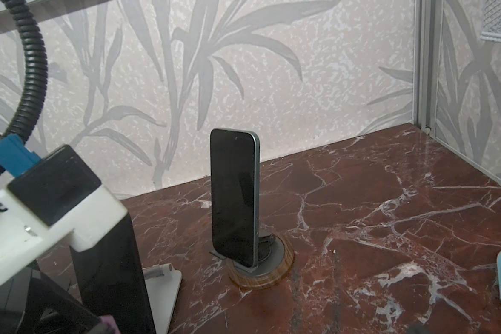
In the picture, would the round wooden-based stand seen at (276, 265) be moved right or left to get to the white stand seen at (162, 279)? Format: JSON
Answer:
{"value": "left"}
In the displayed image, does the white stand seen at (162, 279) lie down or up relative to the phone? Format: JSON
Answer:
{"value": "down"}
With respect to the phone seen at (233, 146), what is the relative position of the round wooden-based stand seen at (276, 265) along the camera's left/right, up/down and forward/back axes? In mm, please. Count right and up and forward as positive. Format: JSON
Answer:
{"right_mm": 50, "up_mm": -137, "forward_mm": 50}
